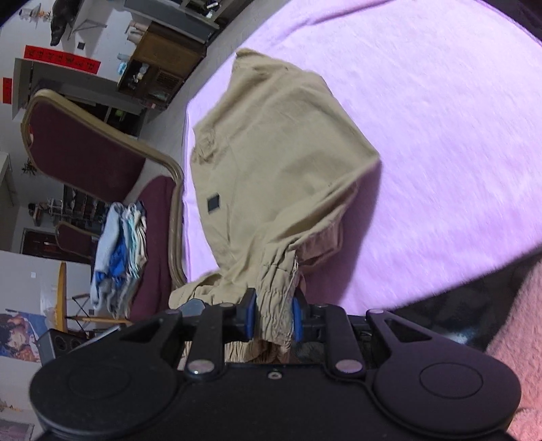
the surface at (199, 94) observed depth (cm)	61.3
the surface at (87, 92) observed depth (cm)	238.8
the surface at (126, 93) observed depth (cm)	195.4
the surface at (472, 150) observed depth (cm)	16.5
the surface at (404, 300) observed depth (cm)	19.7
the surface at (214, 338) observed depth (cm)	7.1
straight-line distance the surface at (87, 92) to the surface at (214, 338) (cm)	405.5
